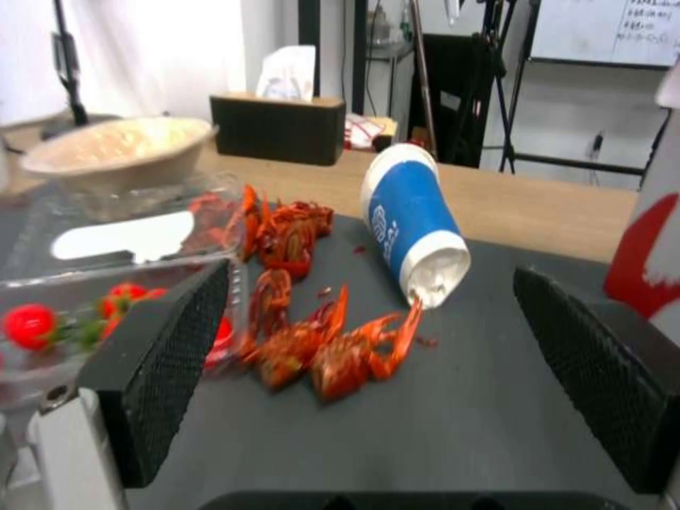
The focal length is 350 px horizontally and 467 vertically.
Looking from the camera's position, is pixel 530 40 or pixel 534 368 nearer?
pixel 534 368

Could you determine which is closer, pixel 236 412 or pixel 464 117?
pixel 236 412

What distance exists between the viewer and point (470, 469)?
0.672ft

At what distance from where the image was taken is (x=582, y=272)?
14.53 inches

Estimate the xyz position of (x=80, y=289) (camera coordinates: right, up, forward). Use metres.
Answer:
(-0.230, -0.022, 0.301)

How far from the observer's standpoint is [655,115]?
2119 mm

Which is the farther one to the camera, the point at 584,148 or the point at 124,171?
the point at 584,148

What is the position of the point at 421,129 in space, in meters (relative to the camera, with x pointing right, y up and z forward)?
(0.615, 0.717, 2.610)

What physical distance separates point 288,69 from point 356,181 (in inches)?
8.08

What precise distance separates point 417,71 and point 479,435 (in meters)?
2.52

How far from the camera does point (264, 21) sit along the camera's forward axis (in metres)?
0.74

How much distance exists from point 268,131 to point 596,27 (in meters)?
2.13

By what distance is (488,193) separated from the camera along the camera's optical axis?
54.4 centimetres

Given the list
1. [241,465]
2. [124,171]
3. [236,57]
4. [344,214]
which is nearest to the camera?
[241,465]

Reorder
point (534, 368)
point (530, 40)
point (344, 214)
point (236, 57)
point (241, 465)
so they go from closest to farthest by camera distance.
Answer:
point (241, 465) < point (534, 368) < point (344, 214) < point (236, 57) < point (530, 40)

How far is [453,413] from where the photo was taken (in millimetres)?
235

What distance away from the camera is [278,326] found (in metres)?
0.29

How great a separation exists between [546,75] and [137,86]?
2337 millimetres

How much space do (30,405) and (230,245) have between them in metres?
0.17

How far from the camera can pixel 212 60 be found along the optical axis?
0.66 metres

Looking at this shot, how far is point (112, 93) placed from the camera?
81.3 centimetres

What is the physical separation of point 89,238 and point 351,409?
302mm

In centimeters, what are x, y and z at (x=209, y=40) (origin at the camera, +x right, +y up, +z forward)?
(-24.9, 30.8, 64.9)
